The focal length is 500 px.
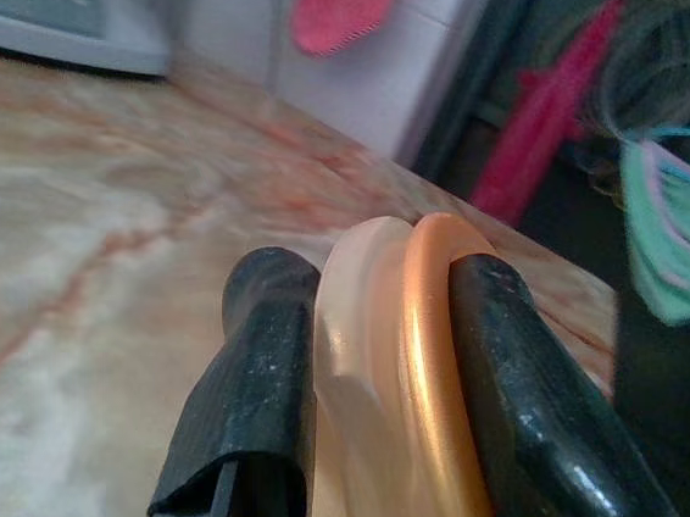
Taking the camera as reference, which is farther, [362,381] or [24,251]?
[24,251]

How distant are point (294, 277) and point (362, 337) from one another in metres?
0.019

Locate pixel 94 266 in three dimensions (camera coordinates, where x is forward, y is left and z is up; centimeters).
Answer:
(28.1, 14.3, -0.4)

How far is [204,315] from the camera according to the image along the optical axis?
0.282 metres

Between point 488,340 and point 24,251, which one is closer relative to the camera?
point 488,340

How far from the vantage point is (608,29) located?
1.995 ft

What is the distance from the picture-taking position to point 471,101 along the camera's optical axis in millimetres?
701

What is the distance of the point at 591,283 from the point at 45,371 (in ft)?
1.658

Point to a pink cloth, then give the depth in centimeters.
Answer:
[343, 5], 65.1 centimeters

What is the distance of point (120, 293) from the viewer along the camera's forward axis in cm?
27.2

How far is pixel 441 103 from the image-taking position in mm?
708

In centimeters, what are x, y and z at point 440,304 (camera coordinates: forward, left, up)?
(8.0, -1.5, -0.7)

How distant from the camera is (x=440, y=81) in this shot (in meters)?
0.694

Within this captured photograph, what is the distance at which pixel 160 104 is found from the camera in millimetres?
489

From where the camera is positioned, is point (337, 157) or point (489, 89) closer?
point (337, 157)

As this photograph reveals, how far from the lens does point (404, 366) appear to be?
0.233 feet

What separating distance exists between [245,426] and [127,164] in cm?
37.0

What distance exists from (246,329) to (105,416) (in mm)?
175
